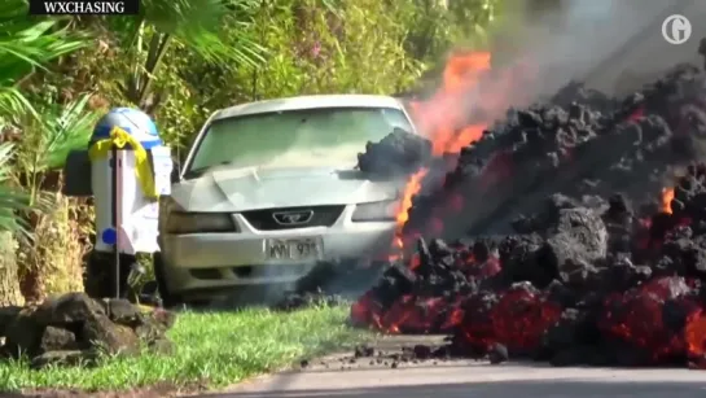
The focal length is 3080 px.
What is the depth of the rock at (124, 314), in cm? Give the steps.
Opposite edges: (101, 302), (142, 314)
Real span ≈ 20.3 cm
Span in the image = sqrt((142 - 101)^2 + (314 - 302)^2) = 43 px
Distance from the camera = focal length * real span / span in the image = 3080 * 20.3 / 43 = 1454.0 cm
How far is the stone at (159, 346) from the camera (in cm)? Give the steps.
Opposite edges: (147, 346), (174, 346)
Real span ≈ 12.5 cm
Span in the image = 174 - 147 = 27 px
Distance from the camera = focal length * real span / span in the image = 3080 * 12.5 / 27 = 1425.9 cm
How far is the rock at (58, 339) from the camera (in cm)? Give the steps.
Opposite edges: (39, 344), (77, 344)
Real span ≈ 17.6 cm
Span in the image = 77 - 39 = 38 px
Distance from the camera = focal length * real span / span in the image = 3080 * 17.6 / 38 = 1426.5 cm
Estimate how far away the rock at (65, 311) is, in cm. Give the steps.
Opposite edges: (34, 316), (102, 305)
Real span ≈ 31.6 cm
Span in the image = sqrt((102 - 34)^2 + (316 - 305)^2) = 69 px
Distance from the camera = focal length * real span / span in the image = 3080 * 31.6 / 69 = 1410.6 cm
